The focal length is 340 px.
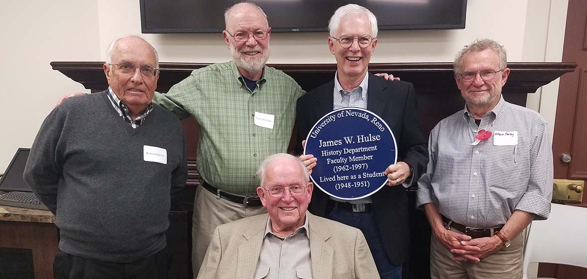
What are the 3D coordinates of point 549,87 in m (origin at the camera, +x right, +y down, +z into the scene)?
(1.75, -0.35, 2.32)

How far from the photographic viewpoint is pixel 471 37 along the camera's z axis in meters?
2.13

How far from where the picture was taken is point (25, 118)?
2.59 meters

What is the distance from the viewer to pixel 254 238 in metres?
1.49

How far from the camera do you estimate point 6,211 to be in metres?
2.10

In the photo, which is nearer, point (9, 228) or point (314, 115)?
point (314, 115)

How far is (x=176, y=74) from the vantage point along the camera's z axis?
2.17 meters

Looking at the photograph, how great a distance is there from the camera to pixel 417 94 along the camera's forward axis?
221cm

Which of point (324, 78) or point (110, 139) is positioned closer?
point (110, 139)

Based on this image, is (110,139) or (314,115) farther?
(314,115)

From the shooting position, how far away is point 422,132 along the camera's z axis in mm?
1704

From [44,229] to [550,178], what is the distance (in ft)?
9.58

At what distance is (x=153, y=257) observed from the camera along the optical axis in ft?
5.02

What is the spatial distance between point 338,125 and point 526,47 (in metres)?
1.67

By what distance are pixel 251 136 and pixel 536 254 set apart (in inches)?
70.9

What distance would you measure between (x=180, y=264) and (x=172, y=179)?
1.00m

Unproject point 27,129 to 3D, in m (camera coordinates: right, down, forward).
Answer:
(-2.04, -0.08, 2.61)

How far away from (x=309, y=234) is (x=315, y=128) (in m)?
0.48

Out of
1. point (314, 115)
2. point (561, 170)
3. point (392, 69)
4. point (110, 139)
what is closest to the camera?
point (110, 139)

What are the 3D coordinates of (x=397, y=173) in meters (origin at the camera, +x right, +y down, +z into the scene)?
(0.46, 0.15, 1.50)

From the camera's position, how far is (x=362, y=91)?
1.64 meters

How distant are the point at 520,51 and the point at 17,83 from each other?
11.4ft

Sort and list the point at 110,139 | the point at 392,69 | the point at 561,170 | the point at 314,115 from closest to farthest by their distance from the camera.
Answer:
1. the point at 110,139
2. the point at 314,115
3. the point at 392,69
4. the point at 561,170
